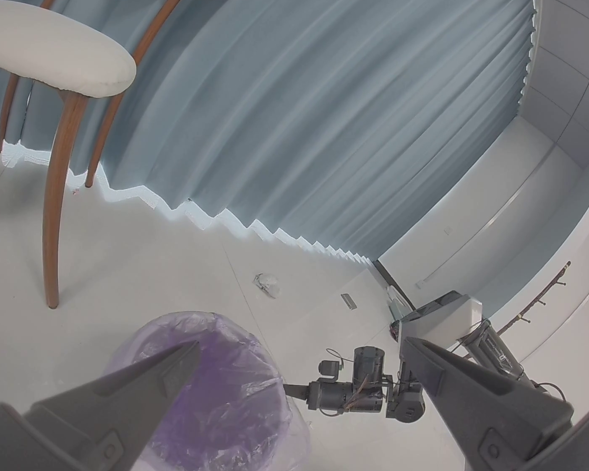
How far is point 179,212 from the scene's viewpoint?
2.637 ft

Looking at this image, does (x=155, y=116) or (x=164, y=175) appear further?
(x=164, y=175)

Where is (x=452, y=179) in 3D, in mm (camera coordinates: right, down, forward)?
(1730, -620, 2027)

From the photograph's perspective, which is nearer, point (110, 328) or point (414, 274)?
point (110, 328)

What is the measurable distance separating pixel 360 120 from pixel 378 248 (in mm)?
1754

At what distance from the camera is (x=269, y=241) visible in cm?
118.1

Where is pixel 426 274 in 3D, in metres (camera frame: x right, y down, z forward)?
(1.589, 0.476, 2.360)

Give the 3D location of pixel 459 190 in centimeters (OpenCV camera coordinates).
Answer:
(199.3, -54.8, 220.0)

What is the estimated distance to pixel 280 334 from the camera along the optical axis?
73.0 centimetres

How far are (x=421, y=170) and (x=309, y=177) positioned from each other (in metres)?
1.036

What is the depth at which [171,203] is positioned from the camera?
0.726 meters

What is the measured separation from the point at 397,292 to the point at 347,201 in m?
1.583

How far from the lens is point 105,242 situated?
476 mm

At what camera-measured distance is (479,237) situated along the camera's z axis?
80.77 inches

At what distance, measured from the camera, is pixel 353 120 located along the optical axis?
3.058 feet

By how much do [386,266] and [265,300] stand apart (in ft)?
7.380

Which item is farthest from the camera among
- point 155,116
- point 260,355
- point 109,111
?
point 155,116

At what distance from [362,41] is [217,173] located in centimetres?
71.8

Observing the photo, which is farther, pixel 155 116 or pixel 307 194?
pixel 307 194

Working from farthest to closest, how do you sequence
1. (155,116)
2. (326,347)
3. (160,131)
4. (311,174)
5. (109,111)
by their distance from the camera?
(311,174)
(326,347)
(160,131)
(155,116)
(109,111)

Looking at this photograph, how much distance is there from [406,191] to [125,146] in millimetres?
1818

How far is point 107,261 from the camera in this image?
1.474 ft

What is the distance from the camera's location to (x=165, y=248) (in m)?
0.633
